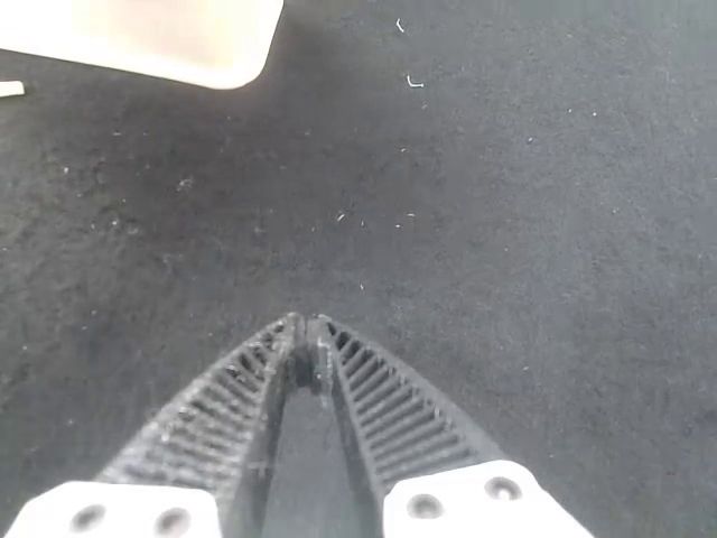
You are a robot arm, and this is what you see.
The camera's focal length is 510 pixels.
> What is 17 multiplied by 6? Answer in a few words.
102
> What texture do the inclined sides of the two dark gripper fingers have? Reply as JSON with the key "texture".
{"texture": "ribbed"}
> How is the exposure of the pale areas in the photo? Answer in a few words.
Very bright, nearly washed out
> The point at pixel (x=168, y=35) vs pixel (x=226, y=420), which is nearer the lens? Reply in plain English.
Pretty sure it's pixel (x=226, y=420).
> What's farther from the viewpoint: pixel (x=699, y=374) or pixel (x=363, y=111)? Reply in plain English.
Farther: pixel (x=363, y=111)
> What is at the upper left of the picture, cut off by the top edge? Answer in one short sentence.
It is part of a pale, cream-coloured object with a rounded corner, possibly a tray or container.
